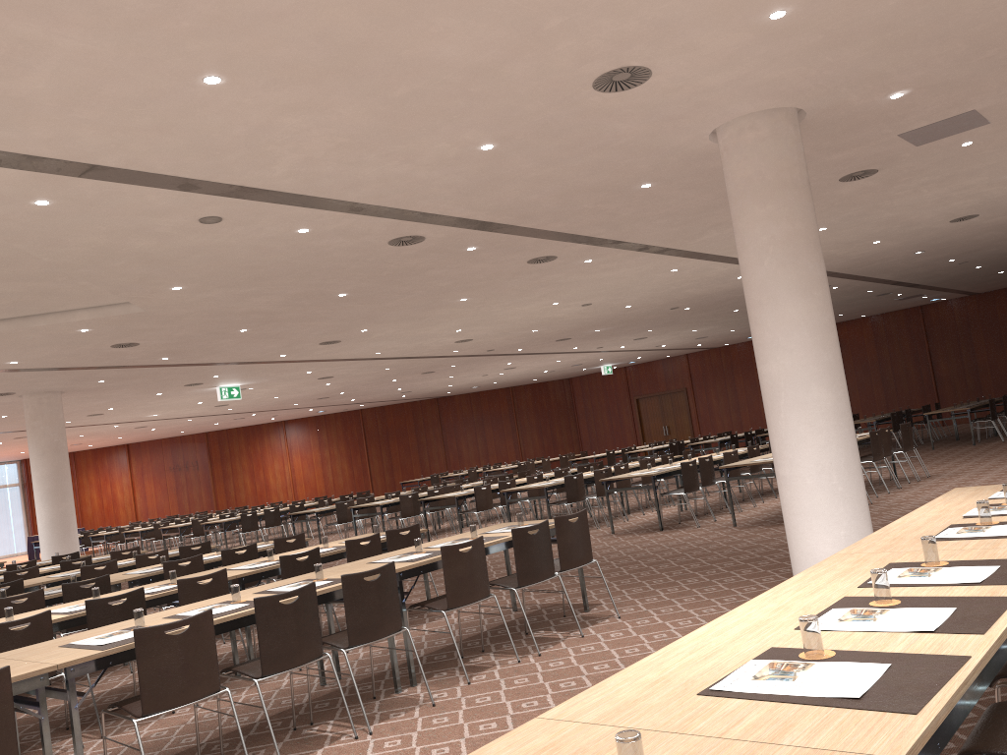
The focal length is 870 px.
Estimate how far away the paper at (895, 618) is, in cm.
280.9
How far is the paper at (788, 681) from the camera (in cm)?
234.5
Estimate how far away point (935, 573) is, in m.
3.316
